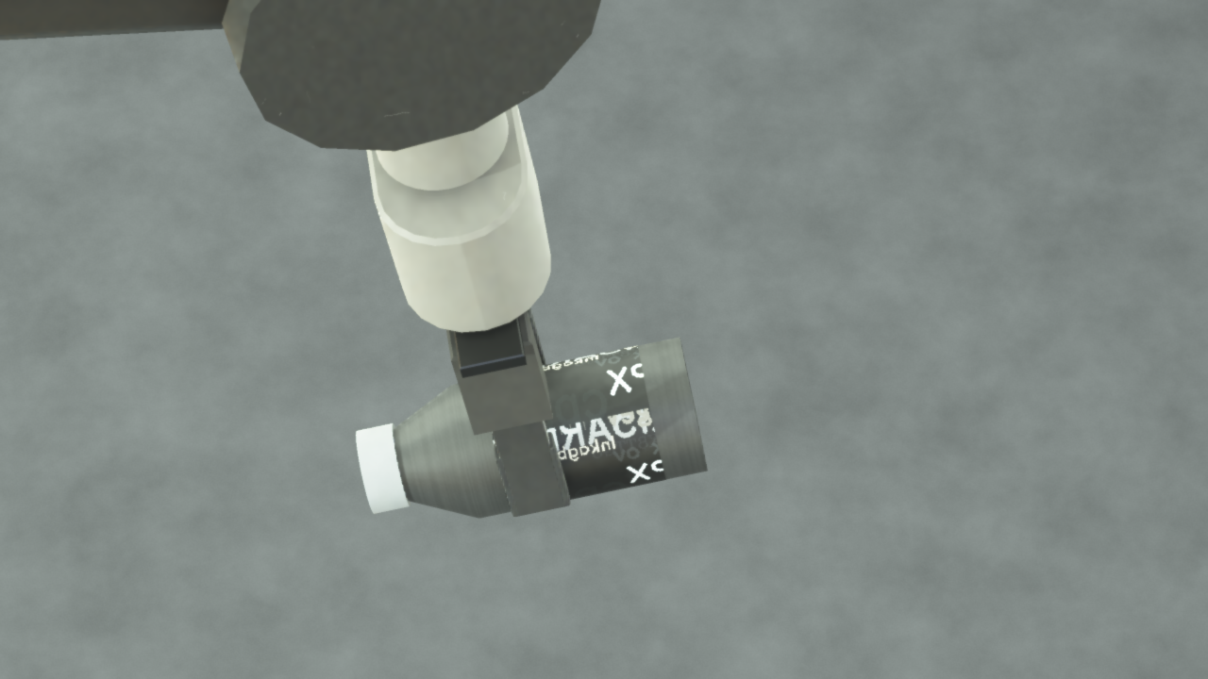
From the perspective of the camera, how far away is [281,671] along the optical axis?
96.92 inches

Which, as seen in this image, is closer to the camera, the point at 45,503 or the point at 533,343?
the point at 533,343

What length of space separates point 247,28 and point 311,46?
22 millimetres

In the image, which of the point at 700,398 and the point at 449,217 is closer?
the point at 449,217

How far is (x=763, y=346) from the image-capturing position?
102.81 inches

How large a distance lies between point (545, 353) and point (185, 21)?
5.113 feet

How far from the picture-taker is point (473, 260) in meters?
1.182

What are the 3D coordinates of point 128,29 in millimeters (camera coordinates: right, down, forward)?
(-133, -87, 1057)

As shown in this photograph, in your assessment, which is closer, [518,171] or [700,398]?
[518,171]

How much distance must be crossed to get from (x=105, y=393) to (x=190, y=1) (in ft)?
5.138

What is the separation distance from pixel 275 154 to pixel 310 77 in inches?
65.21

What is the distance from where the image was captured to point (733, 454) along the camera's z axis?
2.559 m

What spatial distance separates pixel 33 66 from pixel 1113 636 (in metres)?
0.893

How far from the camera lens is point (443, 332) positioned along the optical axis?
2619mm

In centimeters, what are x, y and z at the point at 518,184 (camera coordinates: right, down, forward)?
(-2.7, -4.8, 118.2)

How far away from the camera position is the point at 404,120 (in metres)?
1.092

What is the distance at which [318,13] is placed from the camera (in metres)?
1.043

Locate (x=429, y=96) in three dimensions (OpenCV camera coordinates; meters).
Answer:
(-0.050, -0.070, 1.087)

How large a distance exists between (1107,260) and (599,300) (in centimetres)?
35.8

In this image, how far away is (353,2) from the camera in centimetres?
104.4

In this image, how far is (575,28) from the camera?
42.68 inches
